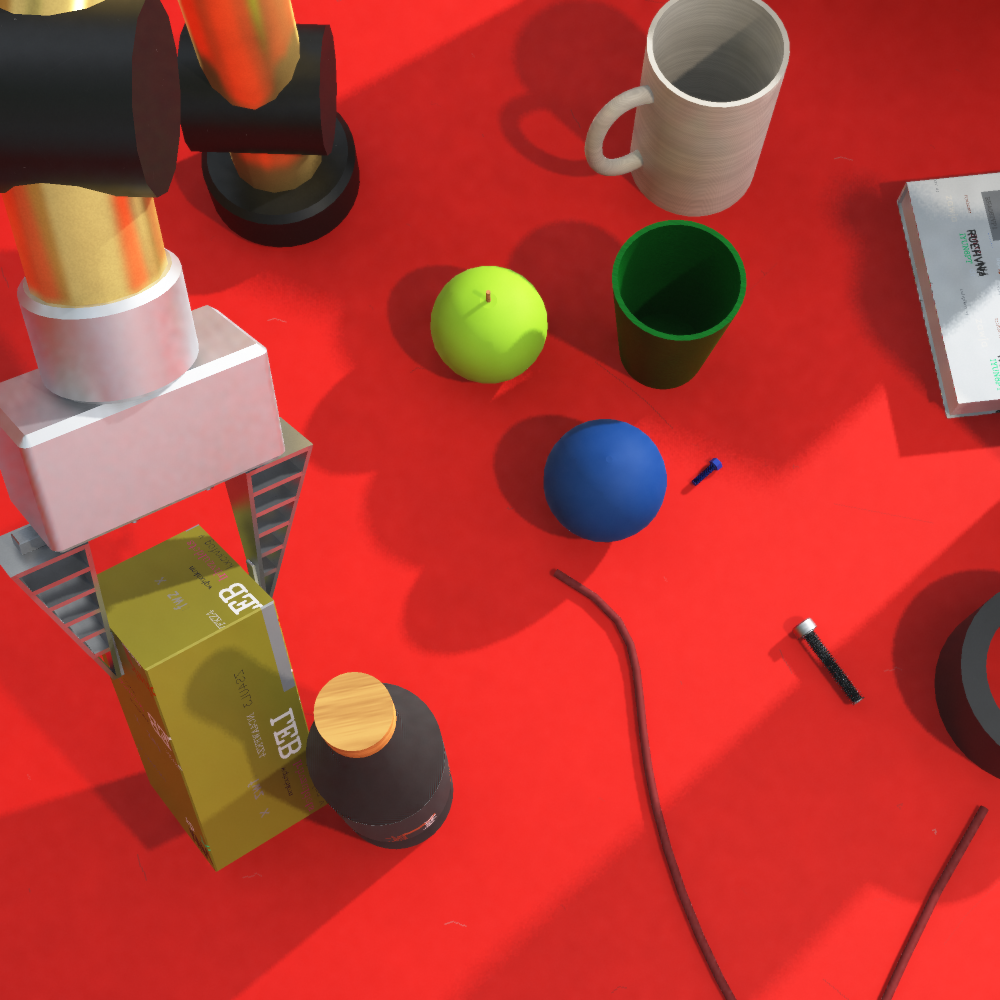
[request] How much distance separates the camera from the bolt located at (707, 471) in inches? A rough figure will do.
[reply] Its depth is about 32 inches.
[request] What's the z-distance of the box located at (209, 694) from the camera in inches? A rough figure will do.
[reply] Its depth is about 25 inches.
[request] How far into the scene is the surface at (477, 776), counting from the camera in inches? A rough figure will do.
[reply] 30 inches or so.
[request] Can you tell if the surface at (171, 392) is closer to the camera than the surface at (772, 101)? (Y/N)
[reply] Y
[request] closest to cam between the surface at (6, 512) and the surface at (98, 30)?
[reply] It's the surface at (98, 30).
